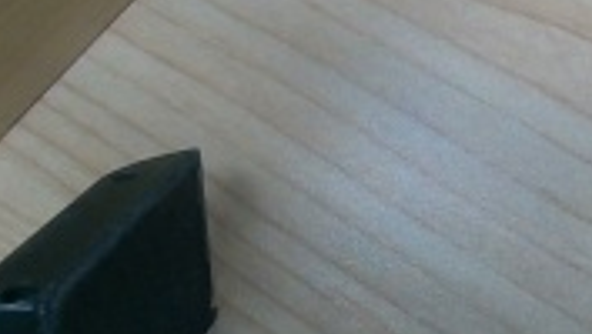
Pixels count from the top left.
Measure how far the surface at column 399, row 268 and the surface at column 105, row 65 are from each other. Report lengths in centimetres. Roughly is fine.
6 cm.
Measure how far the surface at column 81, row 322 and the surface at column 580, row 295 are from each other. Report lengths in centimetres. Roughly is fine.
7 cm.
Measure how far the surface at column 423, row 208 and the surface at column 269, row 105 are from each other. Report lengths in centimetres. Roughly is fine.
3 cm.
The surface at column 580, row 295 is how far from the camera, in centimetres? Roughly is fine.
10 cm.
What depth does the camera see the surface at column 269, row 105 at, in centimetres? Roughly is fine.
12 cm.
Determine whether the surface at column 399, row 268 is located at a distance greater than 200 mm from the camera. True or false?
False.
